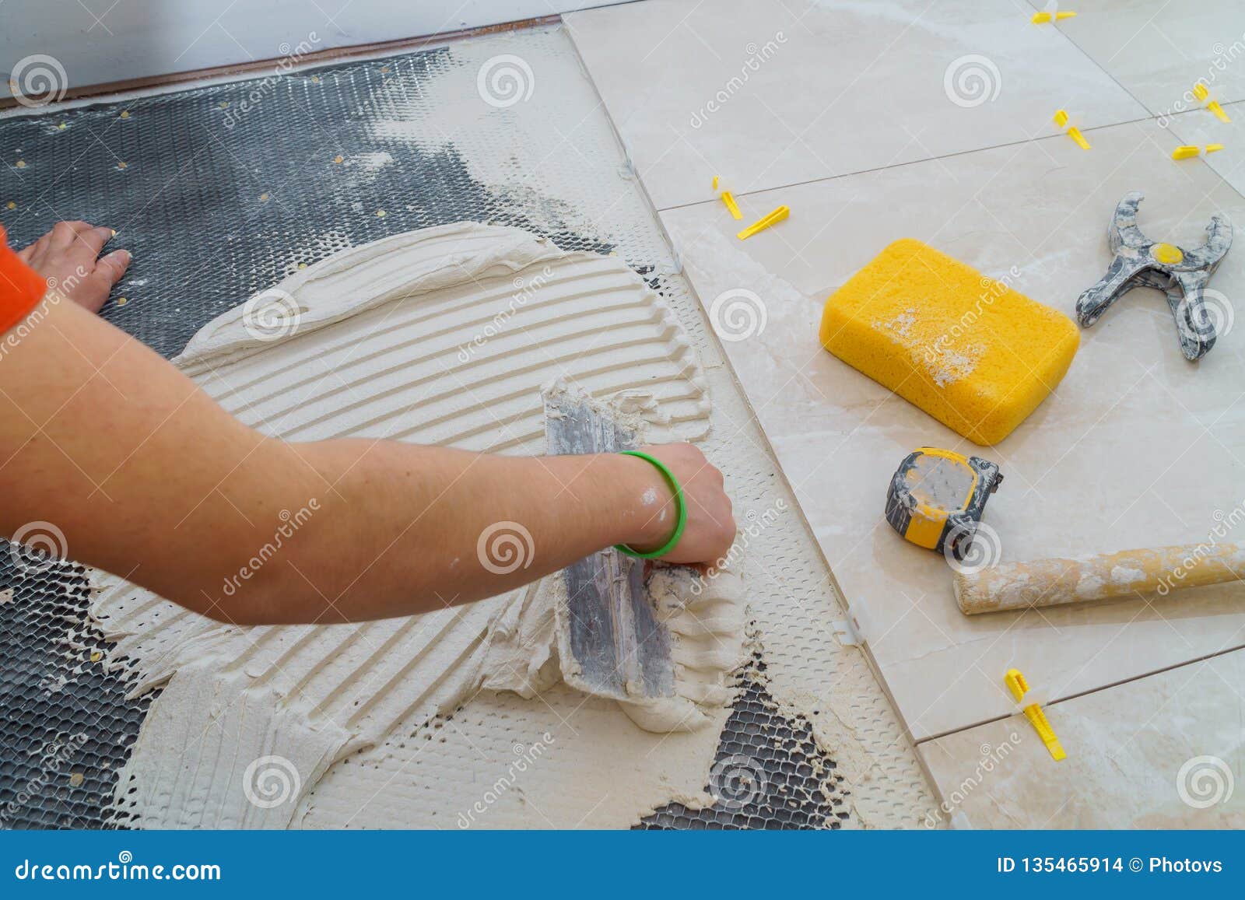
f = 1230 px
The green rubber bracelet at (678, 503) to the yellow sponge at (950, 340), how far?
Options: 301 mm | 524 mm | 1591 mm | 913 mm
301 mm

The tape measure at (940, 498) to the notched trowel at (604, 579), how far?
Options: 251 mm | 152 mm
251 mm

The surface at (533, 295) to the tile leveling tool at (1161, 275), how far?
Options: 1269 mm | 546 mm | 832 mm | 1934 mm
546 mm

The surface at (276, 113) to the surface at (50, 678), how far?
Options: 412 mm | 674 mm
674 mm

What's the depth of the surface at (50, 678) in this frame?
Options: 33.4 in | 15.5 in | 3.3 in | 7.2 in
33.4 in

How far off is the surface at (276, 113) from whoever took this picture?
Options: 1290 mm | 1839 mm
1290 mm

